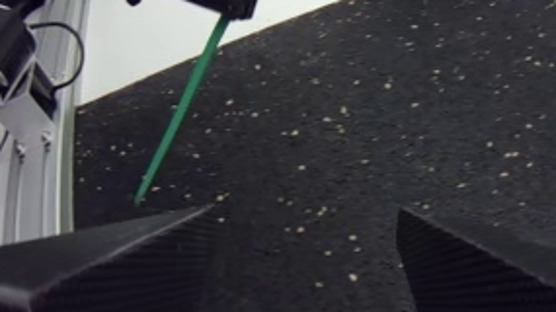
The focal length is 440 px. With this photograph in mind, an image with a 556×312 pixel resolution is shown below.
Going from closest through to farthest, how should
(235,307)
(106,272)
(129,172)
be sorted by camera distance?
(106,272) < (235,307) < (129,172)

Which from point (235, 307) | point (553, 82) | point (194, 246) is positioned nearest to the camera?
point (194, 246)

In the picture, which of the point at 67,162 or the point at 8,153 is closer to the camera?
the point at 67,162

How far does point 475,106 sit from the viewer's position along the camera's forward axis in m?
0.38

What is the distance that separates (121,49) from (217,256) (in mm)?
361

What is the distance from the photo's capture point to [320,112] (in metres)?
0.42

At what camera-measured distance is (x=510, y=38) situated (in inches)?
16.24

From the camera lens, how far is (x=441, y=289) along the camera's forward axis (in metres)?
0.09

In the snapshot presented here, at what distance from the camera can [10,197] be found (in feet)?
1.39

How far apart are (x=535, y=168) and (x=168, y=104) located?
0.37m

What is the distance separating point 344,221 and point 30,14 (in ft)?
2.38

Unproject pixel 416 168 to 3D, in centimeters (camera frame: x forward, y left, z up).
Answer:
(36.0, -11.5, -1.2)

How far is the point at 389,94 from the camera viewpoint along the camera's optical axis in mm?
411

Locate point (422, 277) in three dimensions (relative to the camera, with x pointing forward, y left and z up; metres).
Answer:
(0.098, -0.033, -0.029)

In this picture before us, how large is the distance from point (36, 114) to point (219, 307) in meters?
0.30

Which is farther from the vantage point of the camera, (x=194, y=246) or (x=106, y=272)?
(x=194, y=246)

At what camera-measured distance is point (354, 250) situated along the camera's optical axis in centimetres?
33.4

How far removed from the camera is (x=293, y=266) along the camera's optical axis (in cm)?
33.9

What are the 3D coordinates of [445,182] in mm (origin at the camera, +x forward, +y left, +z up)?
(345, -136, -24)

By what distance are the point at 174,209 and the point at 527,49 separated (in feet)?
1.26

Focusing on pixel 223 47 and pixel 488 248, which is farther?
pixel 223 47

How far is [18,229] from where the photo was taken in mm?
397

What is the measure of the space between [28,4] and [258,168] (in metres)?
0.66
